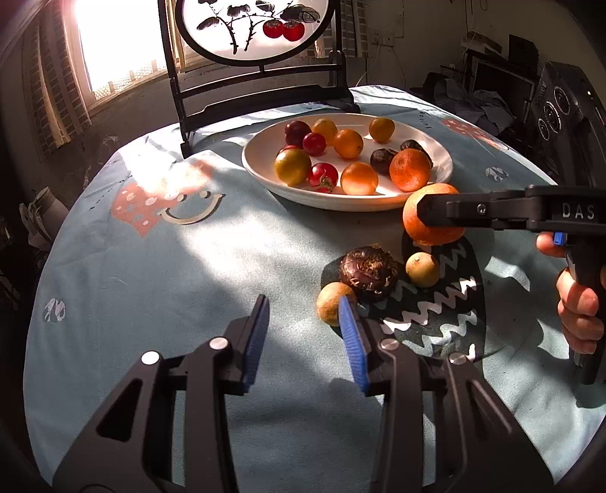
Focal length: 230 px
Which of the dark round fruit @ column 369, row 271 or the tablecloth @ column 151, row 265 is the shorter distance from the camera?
the dark round fruit
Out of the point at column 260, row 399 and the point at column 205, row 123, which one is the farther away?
the point at column 205, row 123
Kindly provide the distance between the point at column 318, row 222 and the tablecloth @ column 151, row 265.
~6.3in
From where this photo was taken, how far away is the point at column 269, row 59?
~13.7in
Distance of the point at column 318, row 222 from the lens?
~8.2in
